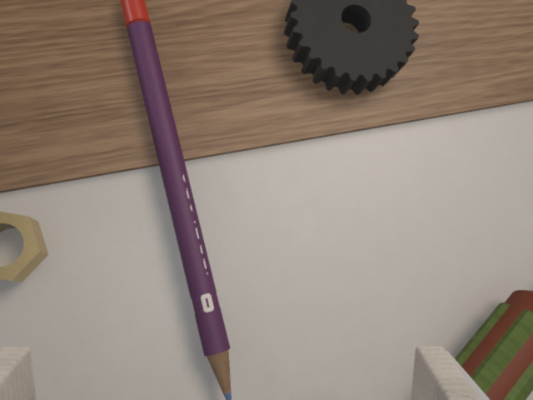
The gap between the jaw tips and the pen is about 59 mm.
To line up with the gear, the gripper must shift right.
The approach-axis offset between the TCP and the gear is 70 mm.
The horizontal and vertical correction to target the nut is 58 mm left and 23 mm up.
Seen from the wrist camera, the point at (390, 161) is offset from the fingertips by 58 mm right.
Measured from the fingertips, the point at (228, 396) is 31 mm away.
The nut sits 144 mm from the camera.
